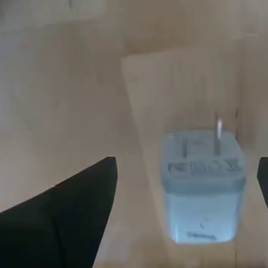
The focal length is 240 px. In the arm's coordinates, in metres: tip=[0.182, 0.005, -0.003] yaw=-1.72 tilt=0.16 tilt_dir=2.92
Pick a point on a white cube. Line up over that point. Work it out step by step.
White cube: at (202, 195)
Where the gripper would land: (185, 174)
Error right in the image ≈ 0.006 m
Error up in the image ≈ 0.000 m
Image right, in the arm's axes = (cos(yaw), sin(yaw)) = (cos(-1.72), sin(-1.72)) = (-0.149, -0.989)
Image up, in the arm's axes = (-sin(yaw), cos(yaw)) = (0.989, -0.149)
Move = error right · image right + error up · image up = 0.006 · (-0.149, -0.989) + 0.000 · (0.989, -0.149) = (-0.001, -0.006) m
Target = tip + move = (0.182, 0.005) + (-0.001, -0.006) = (0.181, -0.001) m
Length of the move = √((-0.001)² + (-0.006)²) = 0.006 m
Lined up to begin with (within 0.02 m)? 0.006 < 0.02, so yes
